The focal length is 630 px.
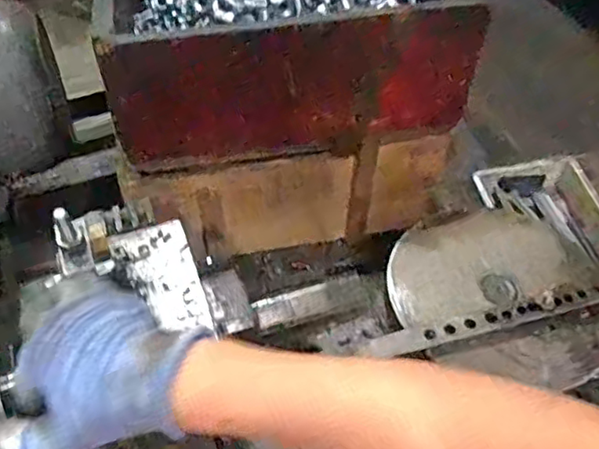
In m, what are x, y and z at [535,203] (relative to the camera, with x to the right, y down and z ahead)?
(0.284, -0.027, 0.804)

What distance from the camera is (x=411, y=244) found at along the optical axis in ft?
2.00

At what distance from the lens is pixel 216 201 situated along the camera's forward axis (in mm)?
679

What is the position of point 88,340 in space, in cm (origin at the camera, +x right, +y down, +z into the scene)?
(-12.1, 6.7, 35.1)

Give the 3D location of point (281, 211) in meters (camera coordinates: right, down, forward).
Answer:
(-0.021, -0.015, 0.723)

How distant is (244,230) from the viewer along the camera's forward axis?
728 mm

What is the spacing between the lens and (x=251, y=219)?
71.8cm

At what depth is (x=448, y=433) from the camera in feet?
1.02

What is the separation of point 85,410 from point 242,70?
0.35 metres

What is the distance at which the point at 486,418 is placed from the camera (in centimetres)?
31.0

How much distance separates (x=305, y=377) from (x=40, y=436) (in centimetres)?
15.7

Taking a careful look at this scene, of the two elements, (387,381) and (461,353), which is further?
(461,353)

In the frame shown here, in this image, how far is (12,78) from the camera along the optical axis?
60.0 centimetres

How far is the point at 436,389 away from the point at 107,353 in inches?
6.98

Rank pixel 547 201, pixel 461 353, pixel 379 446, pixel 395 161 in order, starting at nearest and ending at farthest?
pixel 379 446 < pixel 461 353 < pixel 395 161 < pixel 547 201

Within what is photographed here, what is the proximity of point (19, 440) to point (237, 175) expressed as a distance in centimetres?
36.4

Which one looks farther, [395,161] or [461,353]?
[395,161]

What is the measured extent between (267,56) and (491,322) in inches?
11.90

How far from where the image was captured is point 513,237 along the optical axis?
62.0cm

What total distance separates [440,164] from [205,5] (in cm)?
30.9

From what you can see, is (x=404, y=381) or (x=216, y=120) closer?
(x=404, y=381)

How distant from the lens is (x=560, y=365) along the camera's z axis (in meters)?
0.54

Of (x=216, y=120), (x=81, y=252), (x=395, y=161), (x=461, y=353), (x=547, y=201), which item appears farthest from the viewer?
(x=547, y=201)
